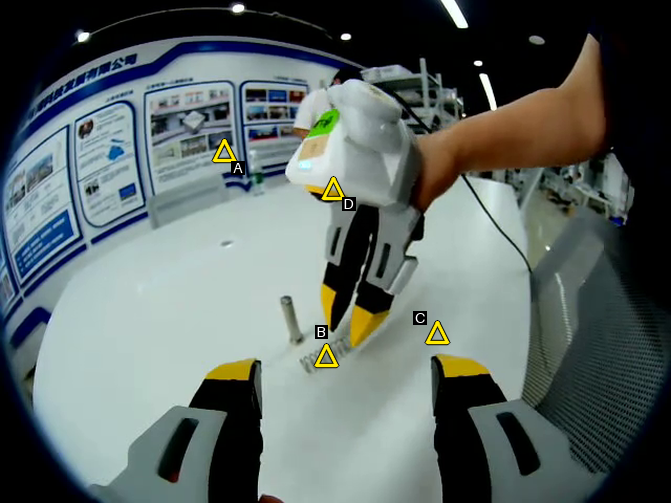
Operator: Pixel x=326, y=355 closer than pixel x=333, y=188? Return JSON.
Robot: {"value": false}
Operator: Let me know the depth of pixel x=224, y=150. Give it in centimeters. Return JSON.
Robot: {"value_cm": 177.9}
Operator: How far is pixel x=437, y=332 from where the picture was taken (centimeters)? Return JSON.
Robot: {"value_cm": 22.1}
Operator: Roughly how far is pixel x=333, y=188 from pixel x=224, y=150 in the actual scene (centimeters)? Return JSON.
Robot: {"value_cm": 224.4}
